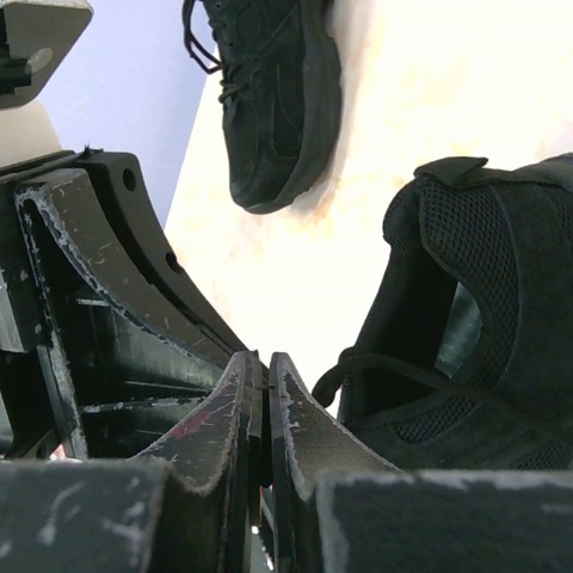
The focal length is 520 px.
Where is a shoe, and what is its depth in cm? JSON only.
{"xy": [277, 62], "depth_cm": 38.2}
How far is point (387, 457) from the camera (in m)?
0.183
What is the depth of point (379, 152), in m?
0.358
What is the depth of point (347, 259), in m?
0.376
